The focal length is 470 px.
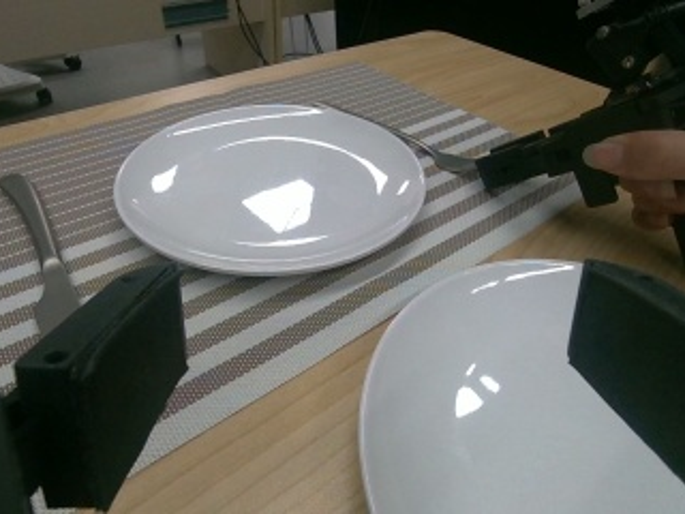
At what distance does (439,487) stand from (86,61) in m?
2.357

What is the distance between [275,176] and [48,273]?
6.04 inches

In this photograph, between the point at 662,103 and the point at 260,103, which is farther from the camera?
the point at 260,103

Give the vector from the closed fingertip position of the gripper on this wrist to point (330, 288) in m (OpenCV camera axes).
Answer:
(-0.013, 0.010, 0.140)

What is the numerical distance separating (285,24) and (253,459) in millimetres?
1907

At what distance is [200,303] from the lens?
24.1 cm

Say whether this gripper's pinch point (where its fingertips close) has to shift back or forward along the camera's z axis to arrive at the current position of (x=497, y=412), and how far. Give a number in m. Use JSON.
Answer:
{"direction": "forward", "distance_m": 0.089}

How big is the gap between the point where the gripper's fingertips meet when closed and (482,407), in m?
0.119

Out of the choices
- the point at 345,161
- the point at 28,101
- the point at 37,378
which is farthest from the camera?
the point at 28,101

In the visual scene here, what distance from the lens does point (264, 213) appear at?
0.296 m

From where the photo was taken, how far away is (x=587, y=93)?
1.602ft

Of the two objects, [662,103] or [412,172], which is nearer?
[662,103]

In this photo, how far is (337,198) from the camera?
0.313m

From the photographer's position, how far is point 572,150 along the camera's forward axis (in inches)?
10.78

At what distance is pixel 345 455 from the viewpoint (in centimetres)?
18.6

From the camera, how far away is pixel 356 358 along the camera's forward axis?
221 millimetres

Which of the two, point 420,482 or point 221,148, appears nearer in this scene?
point 420,482

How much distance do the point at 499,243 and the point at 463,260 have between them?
0.105 feet

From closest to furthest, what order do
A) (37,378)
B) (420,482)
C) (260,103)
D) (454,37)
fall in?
(37,378) < (420,482) < (260,103) < (454,37)

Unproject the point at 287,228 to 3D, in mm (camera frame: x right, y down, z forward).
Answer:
(-34, -18, 286)

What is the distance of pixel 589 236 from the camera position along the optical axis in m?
0.304

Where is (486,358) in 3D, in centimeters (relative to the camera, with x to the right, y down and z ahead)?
(6.7, 4.8, 21.9)

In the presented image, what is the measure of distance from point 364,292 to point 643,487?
0.145 m

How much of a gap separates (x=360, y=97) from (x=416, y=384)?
0.327 meters

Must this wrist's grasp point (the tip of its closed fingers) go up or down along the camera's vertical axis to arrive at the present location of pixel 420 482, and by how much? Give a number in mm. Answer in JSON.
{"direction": "down", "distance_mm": 75}

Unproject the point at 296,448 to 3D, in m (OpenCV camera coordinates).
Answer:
(-0.019, 0.077, 0.186)

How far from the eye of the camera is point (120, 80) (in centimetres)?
187.1
